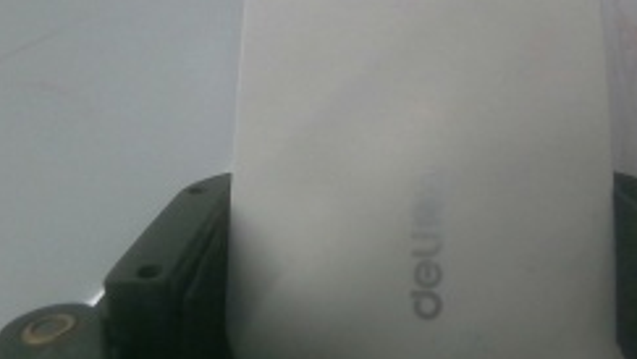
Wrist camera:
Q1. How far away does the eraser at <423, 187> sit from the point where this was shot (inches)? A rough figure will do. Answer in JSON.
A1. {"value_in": 3}

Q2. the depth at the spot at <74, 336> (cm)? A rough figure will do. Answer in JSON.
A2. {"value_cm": 7}

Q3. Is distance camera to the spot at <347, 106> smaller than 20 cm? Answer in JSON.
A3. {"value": true}

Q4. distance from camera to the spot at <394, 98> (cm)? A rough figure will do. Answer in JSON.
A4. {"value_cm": 9}

